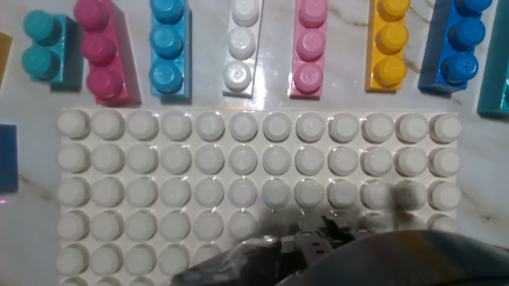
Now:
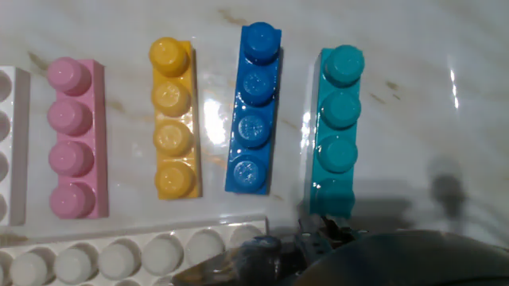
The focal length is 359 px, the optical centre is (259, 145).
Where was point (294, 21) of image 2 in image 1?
out of view
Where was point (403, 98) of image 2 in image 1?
out of view
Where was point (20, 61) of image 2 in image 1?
out of view
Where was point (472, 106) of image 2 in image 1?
out of view
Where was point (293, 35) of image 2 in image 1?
out of view
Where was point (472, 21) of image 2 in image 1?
out of view
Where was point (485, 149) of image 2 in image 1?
out of view
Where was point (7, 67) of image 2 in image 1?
out of view
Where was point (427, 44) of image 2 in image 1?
out of view
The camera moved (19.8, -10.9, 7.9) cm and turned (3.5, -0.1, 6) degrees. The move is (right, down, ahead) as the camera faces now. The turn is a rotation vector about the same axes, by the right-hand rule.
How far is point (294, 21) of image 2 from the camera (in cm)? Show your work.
Match in image 1: out of view, so can't triangulate
Depth by eye ≈ 30.7 cm
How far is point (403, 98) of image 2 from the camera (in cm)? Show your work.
Match in image 1: out of view, so can't triangulate
Depth by eye ≈ 30.2 cm
